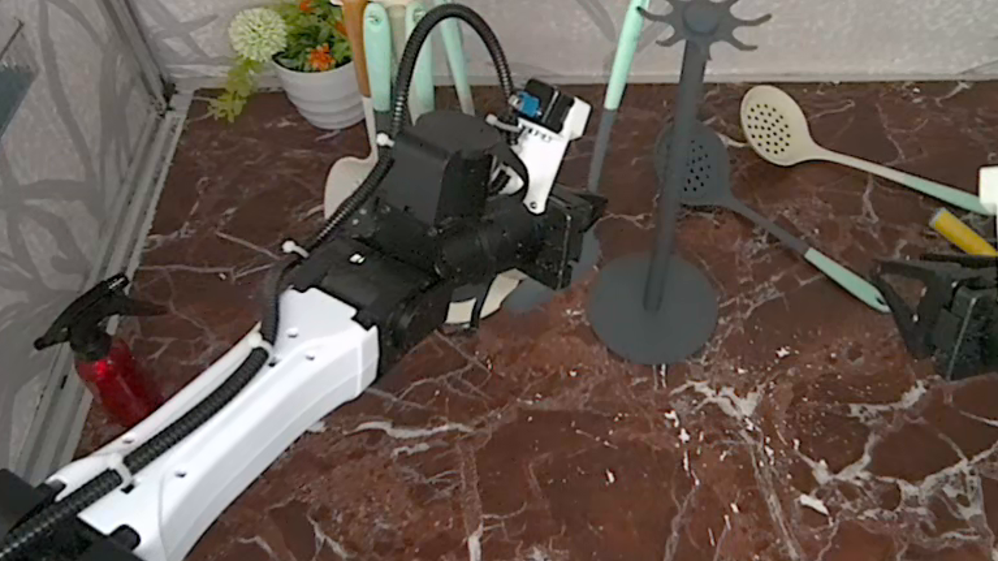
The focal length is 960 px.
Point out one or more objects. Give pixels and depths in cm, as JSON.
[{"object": "dark grey utensil rack", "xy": [647, 310], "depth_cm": 101.4}]
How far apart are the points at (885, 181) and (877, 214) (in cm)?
4.7
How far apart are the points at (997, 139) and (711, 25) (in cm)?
62.7
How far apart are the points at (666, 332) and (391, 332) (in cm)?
47.5
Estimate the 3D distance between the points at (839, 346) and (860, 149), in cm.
28.2
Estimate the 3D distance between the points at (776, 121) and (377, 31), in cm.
59.3
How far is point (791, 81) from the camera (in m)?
1.248
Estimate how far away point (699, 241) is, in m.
1.079
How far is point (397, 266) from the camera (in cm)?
60.5
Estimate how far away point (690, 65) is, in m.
0.750
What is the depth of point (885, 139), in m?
1.174
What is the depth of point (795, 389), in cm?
96.4
